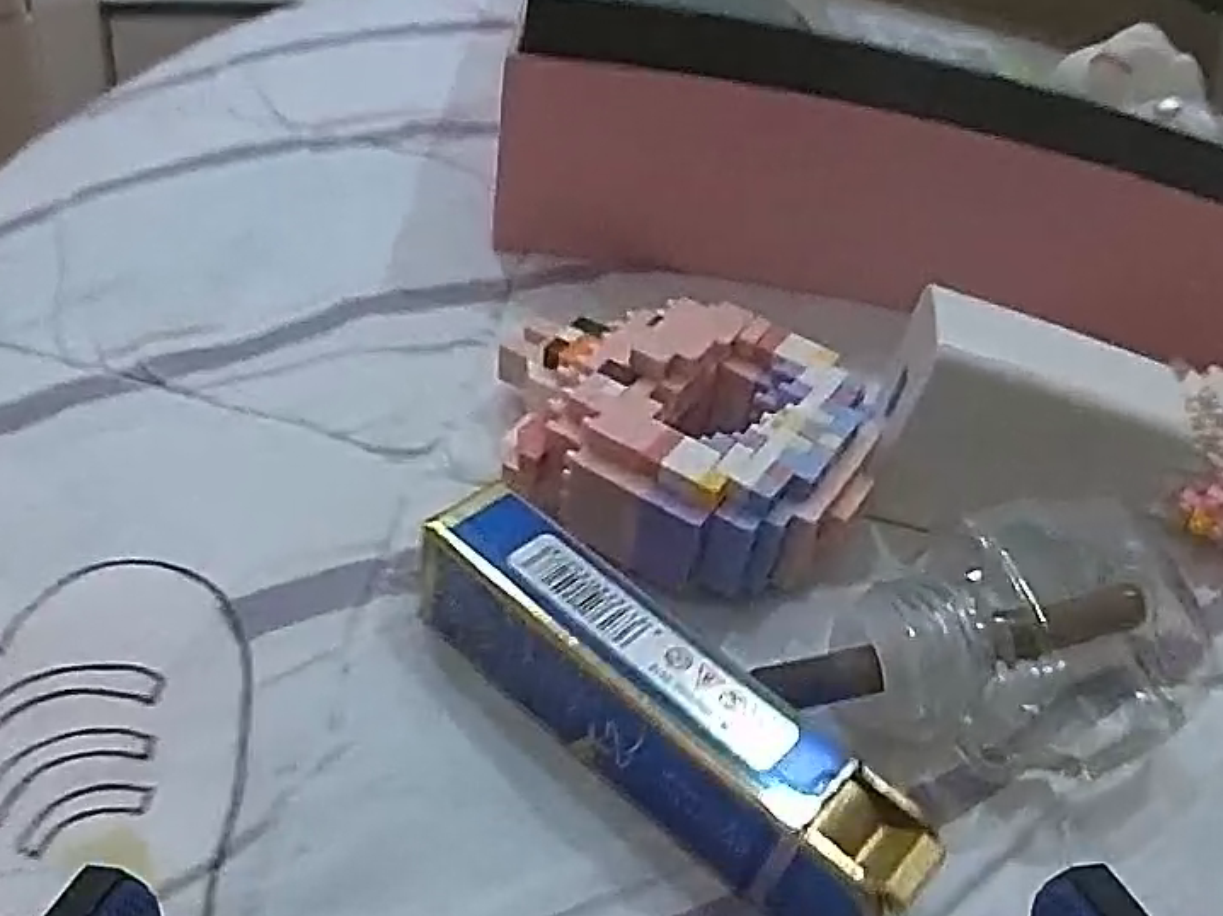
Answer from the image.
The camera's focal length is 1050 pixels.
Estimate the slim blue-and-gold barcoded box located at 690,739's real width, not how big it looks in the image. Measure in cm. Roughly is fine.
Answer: ~2 cm.
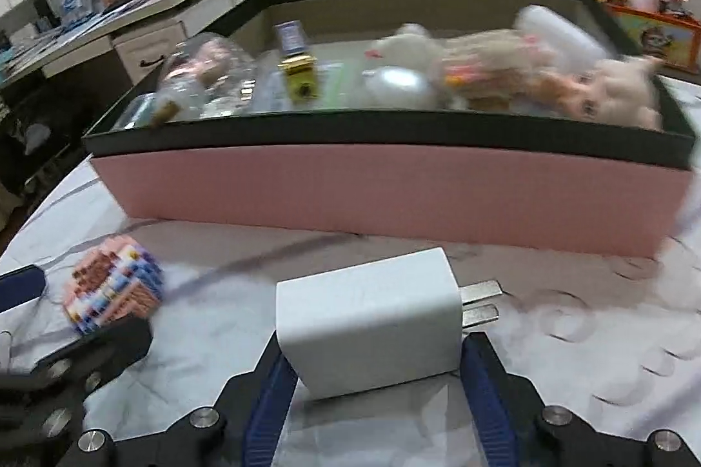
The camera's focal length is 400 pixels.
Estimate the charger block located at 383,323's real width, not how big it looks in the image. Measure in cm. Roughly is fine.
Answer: ~5 cm.
